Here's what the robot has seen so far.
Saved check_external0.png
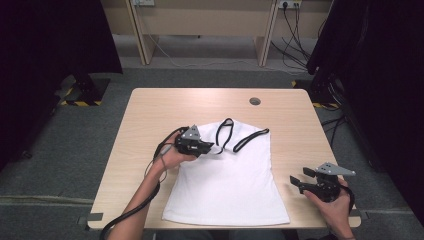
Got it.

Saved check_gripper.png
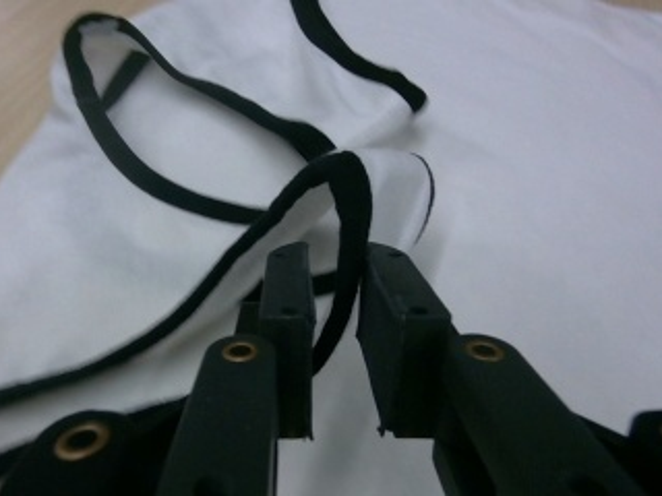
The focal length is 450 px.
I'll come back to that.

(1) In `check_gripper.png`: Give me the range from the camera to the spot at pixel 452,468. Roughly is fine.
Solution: 70mm
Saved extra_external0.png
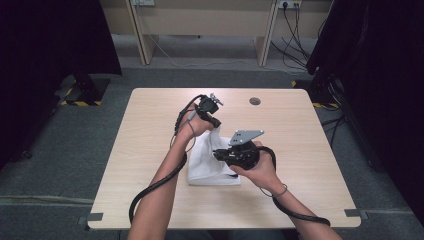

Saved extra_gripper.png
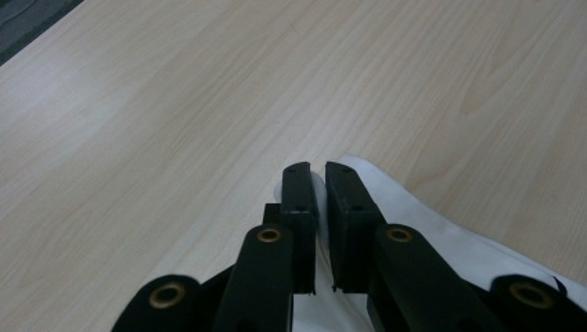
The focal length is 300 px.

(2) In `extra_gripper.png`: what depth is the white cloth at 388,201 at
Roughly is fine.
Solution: 207mm
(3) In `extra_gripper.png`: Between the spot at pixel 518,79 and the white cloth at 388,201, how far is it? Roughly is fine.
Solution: 157mm
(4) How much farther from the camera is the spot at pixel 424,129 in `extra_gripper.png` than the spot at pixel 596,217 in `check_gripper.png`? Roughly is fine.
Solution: 67mm
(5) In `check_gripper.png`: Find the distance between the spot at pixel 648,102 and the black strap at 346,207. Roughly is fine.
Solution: 161mm
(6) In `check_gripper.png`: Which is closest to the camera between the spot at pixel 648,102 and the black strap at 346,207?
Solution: The black strap at 346,207
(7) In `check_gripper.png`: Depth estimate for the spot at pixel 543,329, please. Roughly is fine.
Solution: 139mm
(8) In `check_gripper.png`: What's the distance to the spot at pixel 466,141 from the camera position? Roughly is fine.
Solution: 184mm
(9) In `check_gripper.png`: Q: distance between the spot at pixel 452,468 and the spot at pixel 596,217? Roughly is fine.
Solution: 127mm
